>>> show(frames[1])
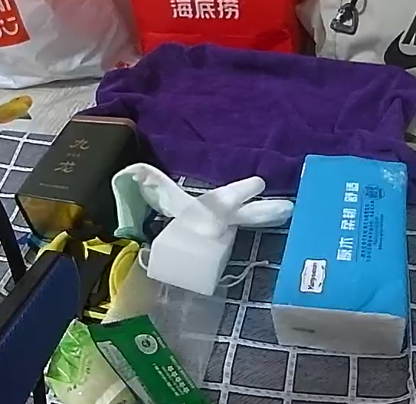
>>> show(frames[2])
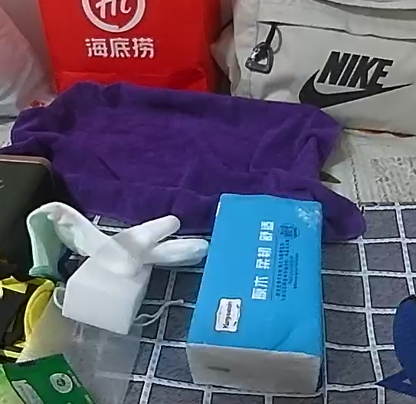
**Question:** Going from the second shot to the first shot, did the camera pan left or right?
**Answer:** Left

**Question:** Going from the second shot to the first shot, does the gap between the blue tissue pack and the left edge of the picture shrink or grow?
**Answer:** Grow

